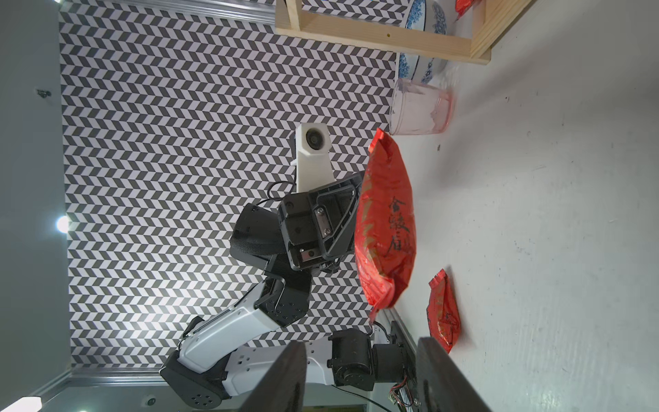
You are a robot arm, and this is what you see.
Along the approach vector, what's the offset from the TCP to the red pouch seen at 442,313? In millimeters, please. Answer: 128mm in the pointing direction.
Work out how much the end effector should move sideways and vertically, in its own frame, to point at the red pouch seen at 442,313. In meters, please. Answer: It's 0.113m right and 0.126m down in the gripper's frame.
